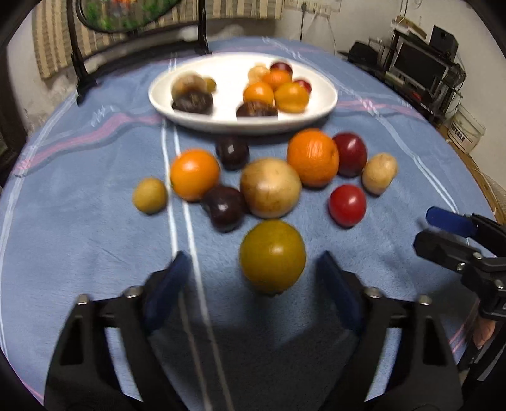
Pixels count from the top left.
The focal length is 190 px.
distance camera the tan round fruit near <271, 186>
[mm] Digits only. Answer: 125
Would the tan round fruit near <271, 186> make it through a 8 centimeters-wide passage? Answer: yes
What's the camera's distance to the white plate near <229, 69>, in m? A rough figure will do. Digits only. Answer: 0.29
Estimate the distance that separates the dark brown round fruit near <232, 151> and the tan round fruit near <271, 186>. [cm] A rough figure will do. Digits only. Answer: 5
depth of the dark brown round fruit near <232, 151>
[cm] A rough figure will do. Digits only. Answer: 15
